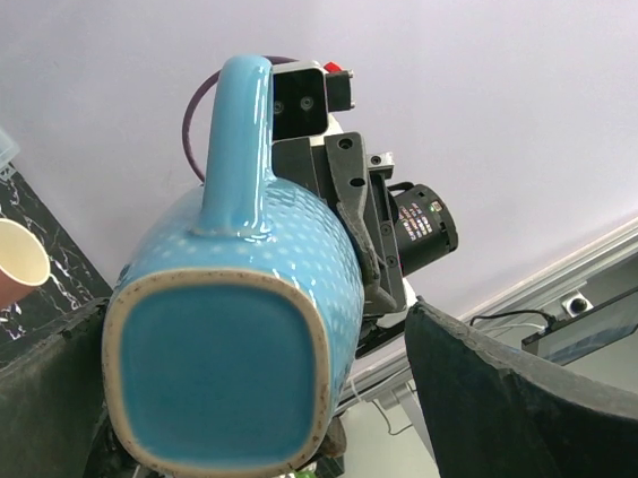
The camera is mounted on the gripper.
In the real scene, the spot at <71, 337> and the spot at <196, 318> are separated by 33 mm, point to point.
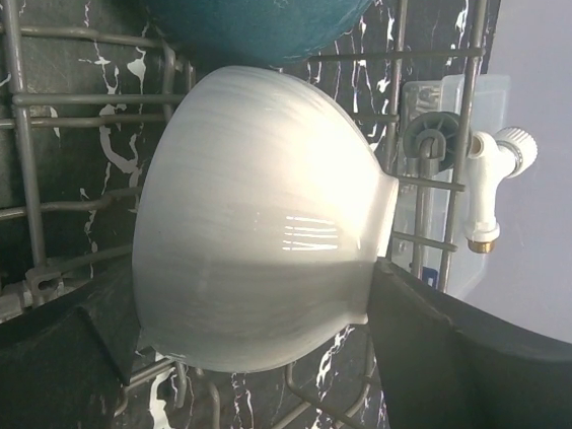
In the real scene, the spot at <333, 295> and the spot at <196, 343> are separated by 44 mm, point to point.
